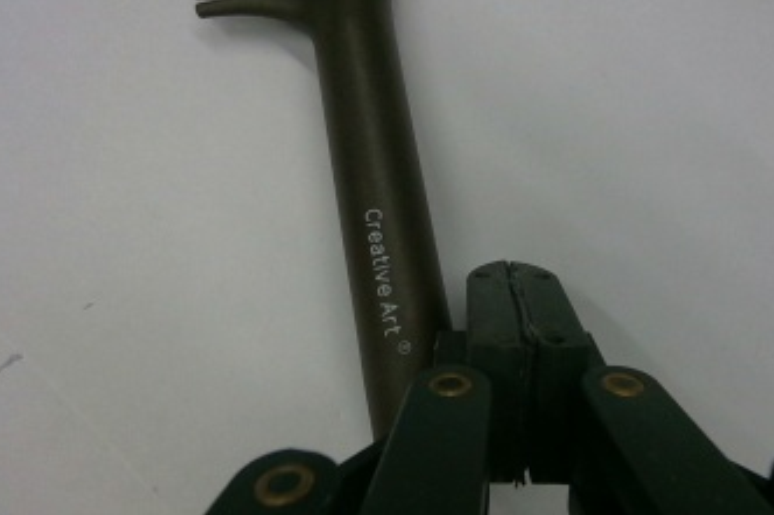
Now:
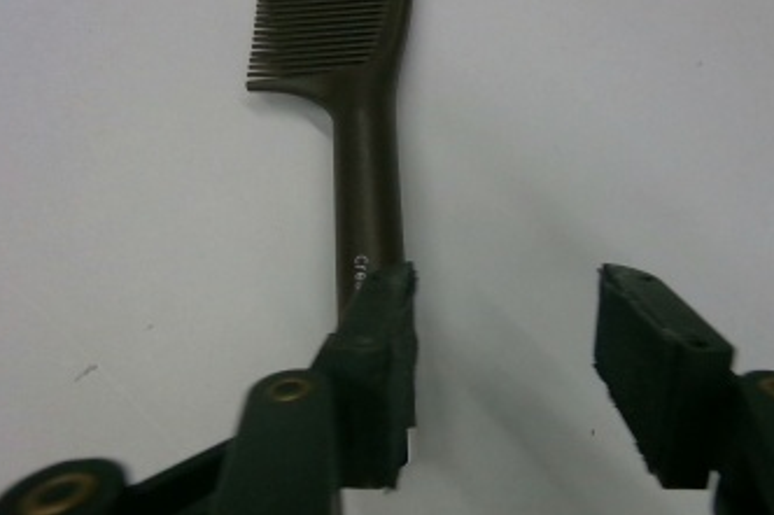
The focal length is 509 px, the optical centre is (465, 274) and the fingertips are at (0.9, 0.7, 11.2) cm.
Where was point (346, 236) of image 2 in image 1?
[349, 187]
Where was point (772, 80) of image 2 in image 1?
out of view
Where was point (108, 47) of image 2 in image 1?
out of view
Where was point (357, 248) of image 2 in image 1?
[367, 199]
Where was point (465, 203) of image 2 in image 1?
[488, 150]
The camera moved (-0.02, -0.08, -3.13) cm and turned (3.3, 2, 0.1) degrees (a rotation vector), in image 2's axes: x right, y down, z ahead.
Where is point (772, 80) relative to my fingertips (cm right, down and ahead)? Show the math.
Same point in image 1: out of view, so can't triangulate
Depth ≈ 18.1 cm
Right of the camera ≈ 11.1 cm
Down from the camera ≈ -7.0 cm
Offset = (right, down, depth) - fingertips = (11.1, -7.0, 18.1) - (0.9, 0.7, 11.2) = (10.2, -7.7, 6.9) cm
Between the fingers? no
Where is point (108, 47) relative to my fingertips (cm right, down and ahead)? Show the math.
Same point in image 1: out of view, so can't triangulate
Depth ≈ 15.9 cm
Right of the camera ≈ -11.3 cm
Down from the camera ≈ -7.2 cm
Offset = (right, down, depth) - fingertips = (-11.3, -7.2, 15.9) - (0.9, 0.7, 11.2) = (-12.2, -7.9, 4.7) cm
Between the fingers? no
